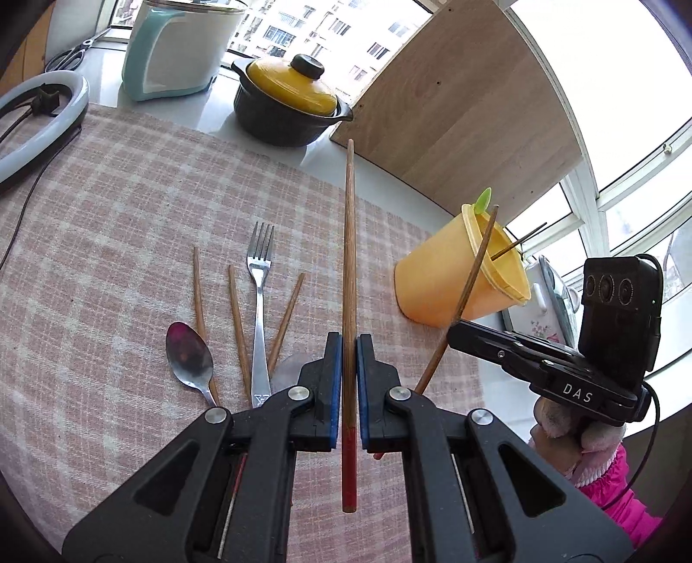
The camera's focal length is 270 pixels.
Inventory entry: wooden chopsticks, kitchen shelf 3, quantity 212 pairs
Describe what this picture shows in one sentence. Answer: A black gripper holds a wooden chopstick over a cloth-covered table with a fork, a spoon and more chopsticks, while a second gripper held by a hand in a pink sleeve reaches in beside an orange-yellow container.
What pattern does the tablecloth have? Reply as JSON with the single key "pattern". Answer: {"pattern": "plaid"}
The shiny metal fork at (259, 295) — depth in m? Answer in JSON. Answer: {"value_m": 0.228}
How far does the large wooden board at (467, 108) sit from the shiny metal fork at (259, 295) in m? Answer in JSON. Answer: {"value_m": 0.479}
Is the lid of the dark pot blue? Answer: No, it's yellow.
Which is closer to where the photo was taken from, the spot at (377, 170) or the metal spoon at (189, 361)? Answer in JSON. Answer: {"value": "metal spoon at (189, 361)"}
quick check: the large wooden board at (467, 108) or the spot at (293, 139) closer to cam? Answer in JSON. Answer: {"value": "spot at (293, 139)"}
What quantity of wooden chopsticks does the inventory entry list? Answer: The entry lists 212 pairs of wooden chopsticks.
